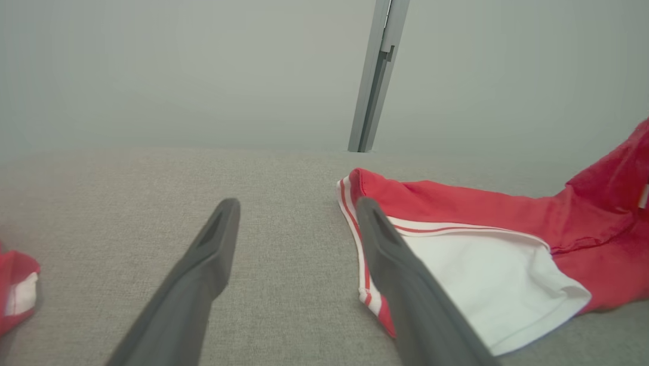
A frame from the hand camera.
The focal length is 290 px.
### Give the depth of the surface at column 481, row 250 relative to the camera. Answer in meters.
In this image, the depth of the surface at column 481, row 250 is roughly 0.253 m.

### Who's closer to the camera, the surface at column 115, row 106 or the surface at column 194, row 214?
Out of the surface at column 115, row 106 and the surface at column 194, row 214, closest to the camera is the surface at column 194, row 214.

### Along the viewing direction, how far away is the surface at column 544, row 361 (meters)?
Looking through the camera, the surface at column 544, row 361 is about 0.198 m away.

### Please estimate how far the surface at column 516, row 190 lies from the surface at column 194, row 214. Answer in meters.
The distance separating the surface at column 516, row 190 and the surface at column 194, row 214 is roughly 0.407 m.

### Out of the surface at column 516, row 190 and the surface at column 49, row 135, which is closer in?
Depth-wise, of the surface at column 516, row 190 and the surface at column 49, row 135, the nearer is the surface at column 516, row 190.

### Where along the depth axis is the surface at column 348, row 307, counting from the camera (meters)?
The camera is separated from the surface at column 348, row 307 by 0.208 m.

